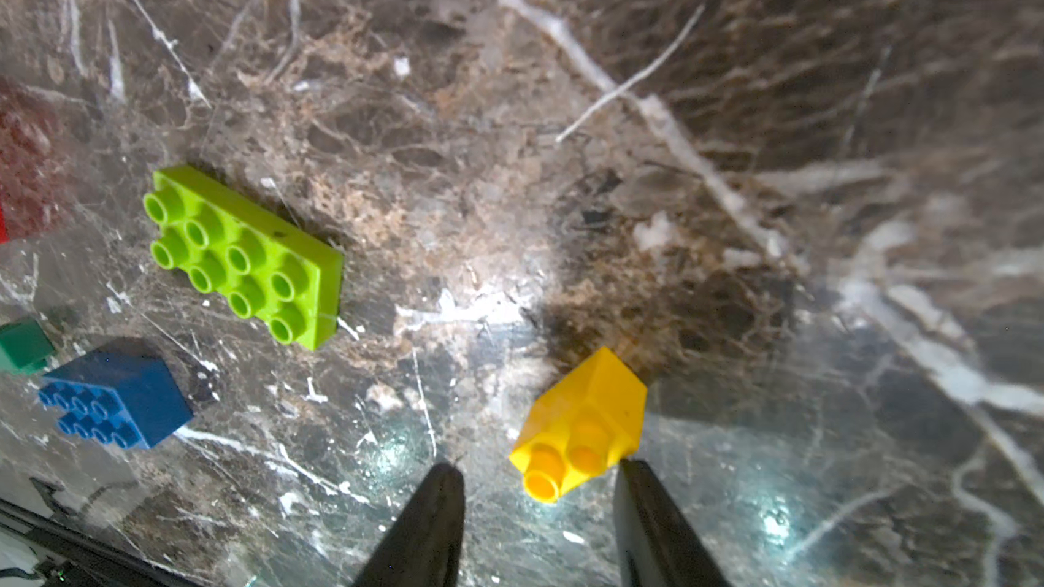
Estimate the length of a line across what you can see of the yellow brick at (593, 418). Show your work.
True span ≈ 3.6 cm
Opposite edges: (523, 477), (640, 380)
Span in pixels = √((640 − 523)² + (477 − 380)²) = 152 px
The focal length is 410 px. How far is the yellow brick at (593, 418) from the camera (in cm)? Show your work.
Depth = focal length × true span ÷ span in pixels = 410 × 3.6 ÷ 152 = 9.7 cm
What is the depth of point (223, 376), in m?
0.18
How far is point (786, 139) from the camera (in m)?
0.08
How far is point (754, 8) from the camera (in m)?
0.07
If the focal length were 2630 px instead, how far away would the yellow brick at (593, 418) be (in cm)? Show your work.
Depth = focal length × true span ÷ span in pixels = 2630 × 3.6 ÷ 152 = 62.3 cm
